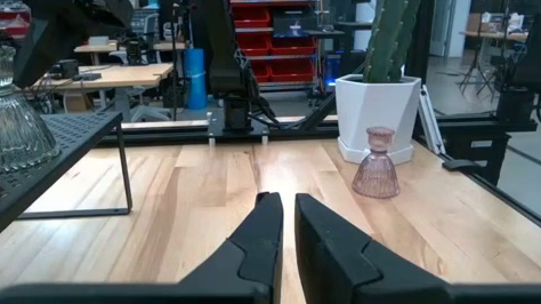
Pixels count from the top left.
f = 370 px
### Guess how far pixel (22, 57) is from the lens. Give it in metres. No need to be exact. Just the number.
0.3

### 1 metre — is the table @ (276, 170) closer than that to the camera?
yes

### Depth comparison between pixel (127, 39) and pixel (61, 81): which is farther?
pixel (127, 39)

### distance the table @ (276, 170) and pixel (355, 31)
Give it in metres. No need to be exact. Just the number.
3.3

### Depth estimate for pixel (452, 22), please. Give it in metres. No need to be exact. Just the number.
4.2

